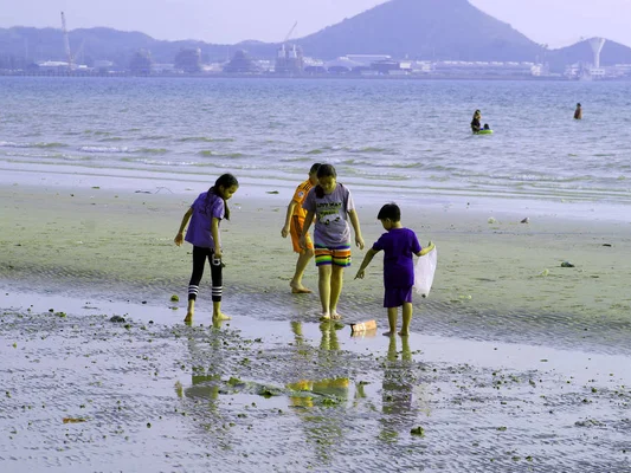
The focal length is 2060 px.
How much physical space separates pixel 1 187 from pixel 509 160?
76.1 feet

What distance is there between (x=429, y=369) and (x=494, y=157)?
46413 millimetres

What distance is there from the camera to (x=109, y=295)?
1816 cm

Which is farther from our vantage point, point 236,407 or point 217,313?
point 217,313

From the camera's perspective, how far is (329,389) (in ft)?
39.9

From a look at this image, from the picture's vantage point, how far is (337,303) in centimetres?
1792

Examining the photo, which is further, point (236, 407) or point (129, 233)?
point (129, 233)

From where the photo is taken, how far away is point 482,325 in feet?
52.3

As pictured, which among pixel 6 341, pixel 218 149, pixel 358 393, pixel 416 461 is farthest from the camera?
pixel 218 149

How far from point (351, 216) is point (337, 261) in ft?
1.30

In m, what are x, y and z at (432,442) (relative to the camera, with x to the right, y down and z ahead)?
(0.58, 1.02, 10.21)

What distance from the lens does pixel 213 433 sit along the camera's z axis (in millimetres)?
10364

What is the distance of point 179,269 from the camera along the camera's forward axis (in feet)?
67.5

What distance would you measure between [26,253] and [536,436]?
40.2ft

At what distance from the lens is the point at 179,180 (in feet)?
143

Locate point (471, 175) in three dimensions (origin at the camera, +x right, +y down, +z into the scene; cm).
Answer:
(370, -144, 4880)

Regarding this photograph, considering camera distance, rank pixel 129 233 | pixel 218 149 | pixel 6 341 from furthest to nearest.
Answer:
pixel 218 149, pixel 129 233, pixel 6 341

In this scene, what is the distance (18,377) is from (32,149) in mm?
53027

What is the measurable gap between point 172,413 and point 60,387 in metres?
1.11

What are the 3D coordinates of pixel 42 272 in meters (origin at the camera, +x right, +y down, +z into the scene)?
(-2.65, 0.35, 20.00)

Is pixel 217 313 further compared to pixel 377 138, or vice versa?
pixel 377 138

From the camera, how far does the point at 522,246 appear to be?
78.6ft

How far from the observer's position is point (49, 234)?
24762mm
